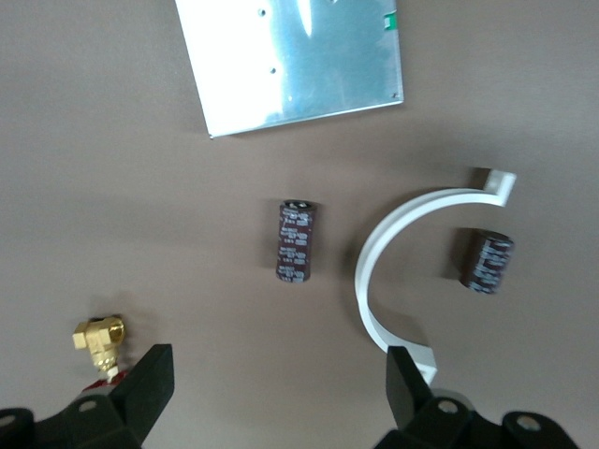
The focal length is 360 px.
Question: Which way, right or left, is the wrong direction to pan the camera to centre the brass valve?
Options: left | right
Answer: right

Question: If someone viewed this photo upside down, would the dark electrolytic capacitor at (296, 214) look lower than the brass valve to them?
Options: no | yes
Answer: yes

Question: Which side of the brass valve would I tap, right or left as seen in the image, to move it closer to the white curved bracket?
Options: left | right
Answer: left

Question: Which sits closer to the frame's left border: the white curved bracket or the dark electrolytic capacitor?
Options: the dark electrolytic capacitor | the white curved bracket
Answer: the dark electrolytic capacitor

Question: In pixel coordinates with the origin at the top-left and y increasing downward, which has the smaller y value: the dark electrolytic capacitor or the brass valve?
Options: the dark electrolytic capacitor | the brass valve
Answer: the dark electrolytic capacitor

